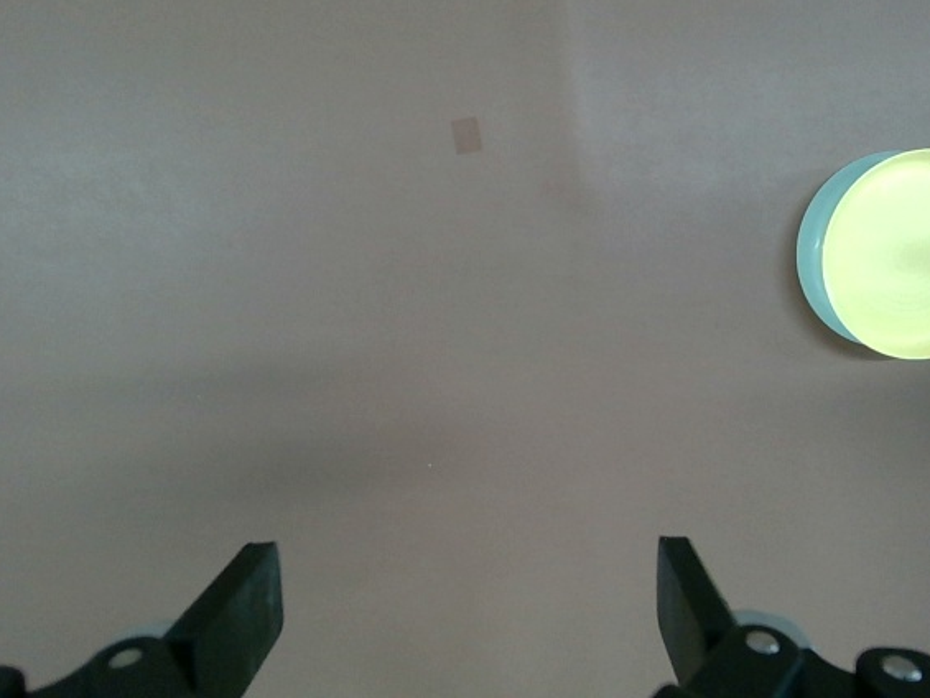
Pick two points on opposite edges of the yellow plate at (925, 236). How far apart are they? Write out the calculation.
True span ≈ 18.4 cm
Opposite edges: (925, 150), (925, 358)
Span in pixels = 358 - 150 = 208 px
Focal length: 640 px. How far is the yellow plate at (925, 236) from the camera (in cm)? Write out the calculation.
Depth = focal length × true span / span in pixels = 640 × 18.4 / 208 = 56.6 cm
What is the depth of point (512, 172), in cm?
57.1
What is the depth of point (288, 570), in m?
0.616
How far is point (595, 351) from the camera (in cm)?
59.5
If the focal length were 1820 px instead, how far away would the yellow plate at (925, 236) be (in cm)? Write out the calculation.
Depth = focal length × true span / span in pixels = 1820 × 18.4 / 208 = 161.0 cm
